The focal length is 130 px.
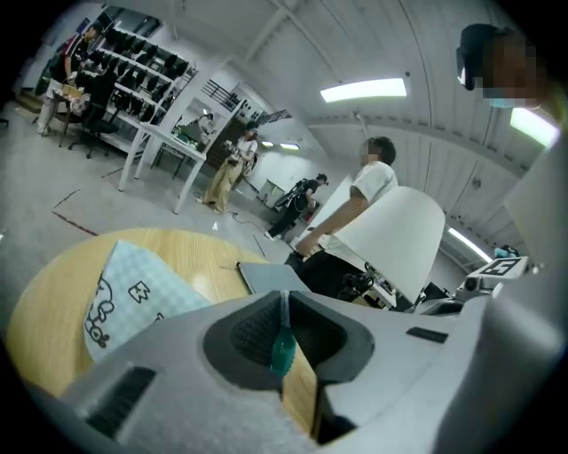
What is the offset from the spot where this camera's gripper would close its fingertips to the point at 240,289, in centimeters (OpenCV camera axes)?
(-9.8, 8.0, 15.1)

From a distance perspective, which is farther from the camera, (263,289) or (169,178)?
(169,178)

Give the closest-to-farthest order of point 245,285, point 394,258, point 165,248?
point 394,258 → point 165,248 → point 245,285

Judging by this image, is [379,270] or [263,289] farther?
[263,289]

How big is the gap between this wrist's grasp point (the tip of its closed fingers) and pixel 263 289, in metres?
0.20

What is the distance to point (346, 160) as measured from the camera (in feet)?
11.36

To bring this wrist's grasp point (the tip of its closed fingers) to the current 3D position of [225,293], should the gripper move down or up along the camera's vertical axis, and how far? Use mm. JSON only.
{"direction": "down", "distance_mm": 74}

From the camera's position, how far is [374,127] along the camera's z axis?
1.67 meters

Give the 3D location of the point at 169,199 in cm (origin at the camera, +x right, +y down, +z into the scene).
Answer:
(-161.0, -37.4, 154.9)

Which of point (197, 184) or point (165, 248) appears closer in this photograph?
point (165, 248)

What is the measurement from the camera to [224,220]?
2260 millimetres

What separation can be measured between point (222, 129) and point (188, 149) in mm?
3715

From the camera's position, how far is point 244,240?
216.9 centimetres

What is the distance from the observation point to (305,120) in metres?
2.89

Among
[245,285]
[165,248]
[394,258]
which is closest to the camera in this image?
[394,258]

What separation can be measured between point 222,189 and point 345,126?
2681 mm

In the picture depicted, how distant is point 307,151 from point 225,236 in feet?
14.06

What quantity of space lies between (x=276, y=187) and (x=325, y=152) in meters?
1.99

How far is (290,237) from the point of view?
3606mm

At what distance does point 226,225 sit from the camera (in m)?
2.17

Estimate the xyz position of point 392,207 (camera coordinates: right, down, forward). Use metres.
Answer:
(0.208, -0.035, 0.216)

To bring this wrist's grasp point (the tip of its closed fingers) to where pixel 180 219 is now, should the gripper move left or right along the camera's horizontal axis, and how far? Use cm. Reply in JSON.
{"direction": "left", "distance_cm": 130.0}

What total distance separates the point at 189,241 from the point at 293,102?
3775 mm

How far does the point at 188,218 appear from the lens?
5.170ft

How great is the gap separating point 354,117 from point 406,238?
2.45 m

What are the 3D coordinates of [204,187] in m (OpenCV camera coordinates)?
(-1.853, -0.909, 2.813)

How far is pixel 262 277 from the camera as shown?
12.54 inches
